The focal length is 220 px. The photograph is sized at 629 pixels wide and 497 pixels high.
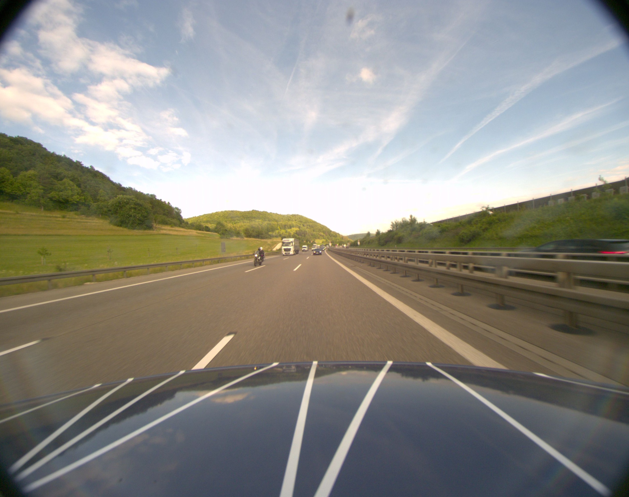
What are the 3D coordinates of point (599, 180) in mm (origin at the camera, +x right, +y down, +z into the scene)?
(32224, -8003, 25129)

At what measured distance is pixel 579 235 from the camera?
23055 millimetres

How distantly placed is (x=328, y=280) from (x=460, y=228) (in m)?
42.3

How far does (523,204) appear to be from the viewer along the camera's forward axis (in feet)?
124

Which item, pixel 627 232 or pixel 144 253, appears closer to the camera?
pixel 627 232

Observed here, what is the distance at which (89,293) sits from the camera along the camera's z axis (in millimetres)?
9787

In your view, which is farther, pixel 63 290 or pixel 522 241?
pixel 522 241

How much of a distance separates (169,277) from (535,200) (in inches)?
1976

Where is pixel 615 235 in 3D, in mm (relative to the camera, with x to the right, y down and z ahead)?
(27376, -1427, 20148)

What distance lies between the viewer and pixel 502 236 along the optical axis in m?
32.9

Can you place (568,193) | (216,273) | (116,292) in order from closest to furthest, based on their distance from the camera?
(116,292), (216,273), (568,193)

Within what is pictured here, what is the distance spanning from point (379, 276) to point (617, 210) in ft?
88.9

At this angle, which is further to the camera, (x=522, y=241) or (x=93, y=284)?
(x=522, y=241)

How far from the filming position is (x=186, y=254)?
64541 mm

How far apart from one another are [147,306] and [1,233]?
87.3 metres

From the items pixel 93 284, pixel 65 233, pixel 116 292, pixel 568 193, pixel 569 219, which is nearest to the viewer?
pixel 116 292

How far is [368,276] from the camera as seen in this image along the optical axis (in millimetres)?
11851

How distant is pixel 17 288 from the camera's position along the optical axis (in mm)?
10363

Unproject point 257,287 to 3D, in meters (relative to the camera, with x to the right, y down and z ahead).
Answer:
(-2.55, 1.61, 9.65)

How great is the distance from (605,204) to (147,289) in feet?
138

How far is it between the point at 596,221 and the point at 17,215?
483 ft

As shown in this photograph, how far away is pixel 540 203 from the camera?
35.3 metres

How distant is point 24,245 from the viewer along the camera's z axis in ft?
160
